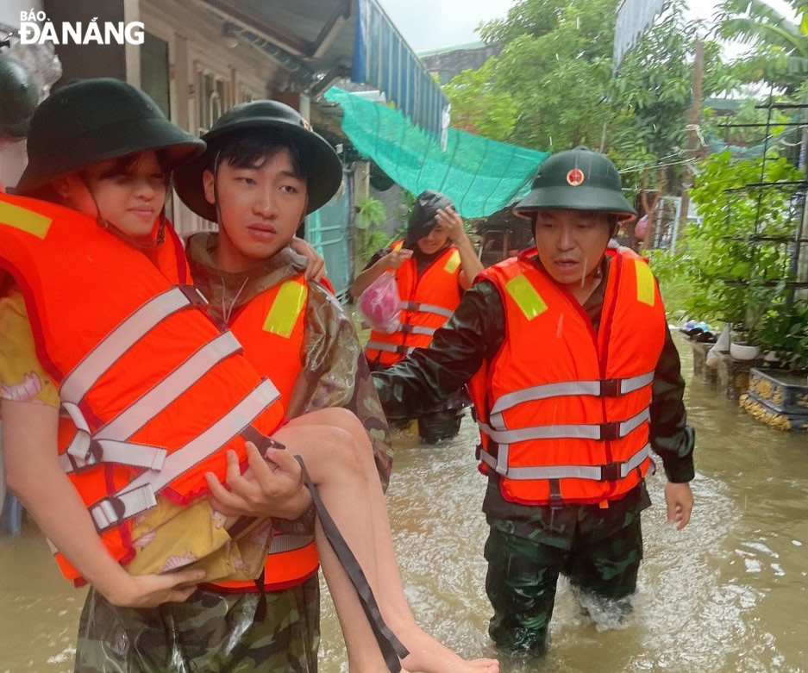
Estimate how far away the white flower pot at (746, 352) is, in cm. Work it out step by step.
Opposite edges: (729, 349), (759, 354)
Actual span ~ 24.0 cm
Span in pixels = sqrt((759 - 729)**2 + (354 - 349)**2) = 30 px
Focal length ~ 710 px
Depth = focal length * actual span / span in pixels = 710 * 24.0 / 30 = 568.0 cm
